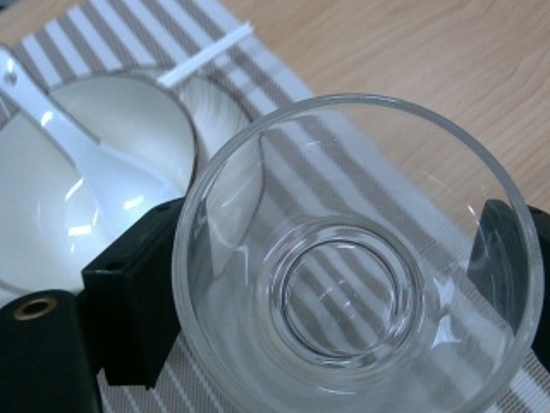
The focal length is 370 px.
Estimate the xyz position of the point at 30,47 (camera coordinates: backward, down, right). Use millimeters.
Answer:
(-341, -138, -211)

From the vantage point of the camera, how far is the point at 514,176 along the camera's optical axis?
21.0 centimetres

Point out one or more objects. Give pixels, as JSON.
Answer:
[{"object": "white bowl", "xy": [73, 198]}]

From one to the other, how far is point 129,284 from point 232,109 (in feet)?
0.703

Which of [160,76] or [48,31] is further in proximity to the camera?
[48,31]

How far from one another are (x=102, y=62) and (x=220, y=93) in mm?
115

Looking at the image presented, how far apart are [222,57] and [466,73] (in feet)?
0.584

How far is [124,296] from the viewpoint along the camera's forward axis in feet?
0.222

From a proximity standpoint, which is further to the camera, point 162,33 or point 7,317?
point 162,33

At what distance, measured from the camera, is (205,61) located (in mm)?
290

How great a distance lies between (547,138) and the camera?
21.3cm

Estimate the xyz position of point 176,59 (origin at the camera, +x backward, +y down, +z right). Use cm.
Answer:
(-30.1, -11.6, -7.7)

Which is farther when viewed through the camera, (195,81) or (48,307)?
(195,81)

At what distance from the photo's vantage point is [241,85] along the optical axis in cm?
27.7

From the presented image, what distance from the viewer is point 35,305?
0.068 metres

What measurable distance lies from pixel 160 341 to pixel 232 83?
23.4cm

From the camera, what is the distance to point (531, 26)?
243 millimetres

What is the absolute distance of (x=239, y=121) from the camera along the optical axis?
259 mm
